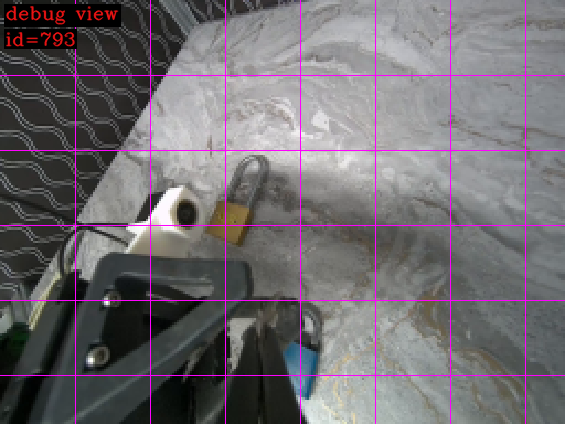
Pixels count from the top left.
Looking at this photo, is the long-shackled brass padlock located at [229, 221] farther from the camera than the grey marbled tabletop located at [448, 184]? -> Yes
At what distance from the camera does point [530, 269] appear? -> Roughly 18.4 cm from the viewpoint.
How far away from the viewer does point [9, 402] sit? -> It's about 7.9 cm away.
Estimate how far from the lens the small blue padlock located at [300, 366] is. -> I'd say 20.5 cm.
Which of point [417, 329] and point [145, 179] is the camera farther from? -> That's point [145, 179].
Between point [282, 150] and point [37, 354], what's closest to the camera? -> Point [37, 354] is closest.
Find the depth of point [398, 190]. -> The camera is 23.8 cm from point [398, 190].
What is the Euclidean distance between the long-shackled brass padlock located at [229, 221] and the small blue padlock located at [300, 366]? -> 16.1 cm or so.
